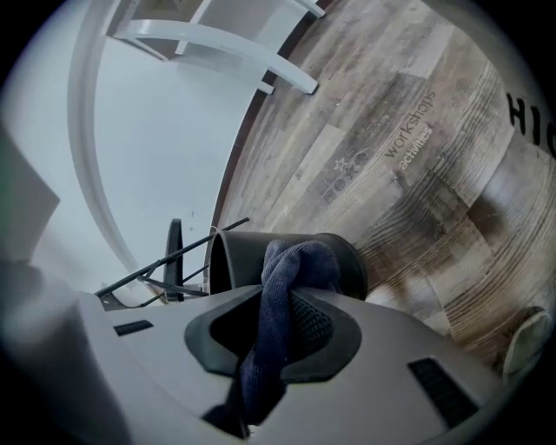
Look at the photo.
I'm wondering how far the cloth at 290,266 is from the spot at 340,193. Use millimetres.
~260 mm

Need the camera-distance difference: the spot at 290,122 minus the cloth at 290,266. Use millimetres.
~385 mm

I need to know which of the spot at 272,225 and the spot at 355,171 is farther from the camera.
The spot at 272,225

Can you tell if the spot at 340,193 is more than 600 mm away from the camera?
No

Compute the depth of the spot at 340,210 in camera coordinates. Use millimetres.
~291 mm

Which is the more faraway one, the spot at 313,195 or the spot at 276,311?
The spot at 313,195

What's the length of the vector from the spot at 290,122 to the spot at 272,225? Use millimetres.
~455 mm

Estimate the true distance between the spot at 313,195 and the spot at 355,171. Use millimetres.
~135 mm

